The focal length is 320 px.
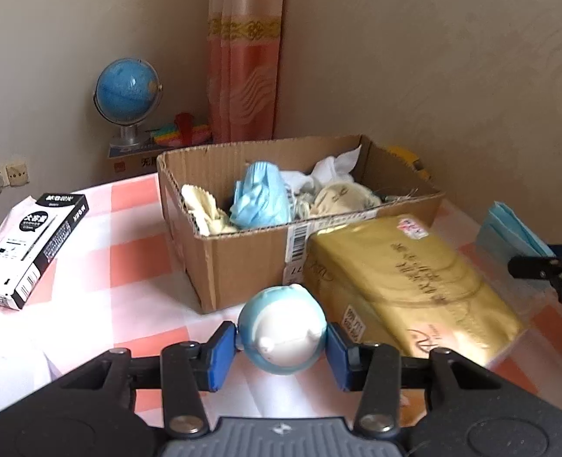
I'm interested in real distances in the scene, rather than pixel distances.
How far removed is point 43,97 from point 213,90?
0.621m

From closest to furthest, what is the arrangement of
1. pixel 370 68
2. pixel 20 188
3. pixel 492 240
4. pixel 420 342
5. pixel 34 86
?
pixel 420 342 < pixel 492 240 < pixel 370 68 < pixel 34 86 < pixel 20 188

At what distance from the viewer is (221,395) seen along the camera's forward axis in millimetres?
173

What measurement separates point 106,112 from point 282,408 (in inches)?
38.00

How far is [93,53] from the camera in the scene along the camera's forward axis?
833mm

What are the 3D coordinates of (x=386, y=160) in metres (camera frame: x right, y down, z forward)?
(0.113, -0.075, 0.331)

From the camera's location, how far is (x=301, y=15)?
2.088 feet

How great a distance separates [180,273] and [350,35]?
0.519 meters

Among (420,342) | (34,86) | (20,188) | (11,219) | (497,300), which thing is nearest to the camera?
(420,342)

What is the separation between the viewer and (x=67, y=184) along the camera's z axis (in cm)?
102.7

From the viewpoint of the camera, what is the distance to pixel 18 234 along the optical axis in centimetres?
24.4

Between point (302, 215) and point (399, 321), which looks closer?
point (399, 321)

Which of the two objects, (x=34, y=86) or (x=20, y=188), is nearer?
(x=34, y=86)

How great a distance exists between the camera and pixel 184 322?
0.216 m

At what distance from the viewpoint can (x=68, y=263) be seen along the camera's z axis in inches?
9.91

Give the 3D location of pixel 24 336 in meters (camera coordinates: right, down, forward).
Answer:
(-0.201, 0.079, 0.183)

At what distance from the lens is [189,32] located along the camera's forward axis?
945 millimetres

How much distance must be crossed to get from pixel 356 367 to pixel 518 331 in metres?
0.135

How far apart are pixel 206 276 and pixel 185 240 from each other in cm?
3.4

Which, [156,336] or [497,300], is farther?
[156,336]

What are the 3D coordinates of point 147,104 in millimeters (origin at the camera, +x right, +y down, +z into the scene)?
(-406, -385, 881)

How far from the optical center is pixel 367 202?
0.955ft
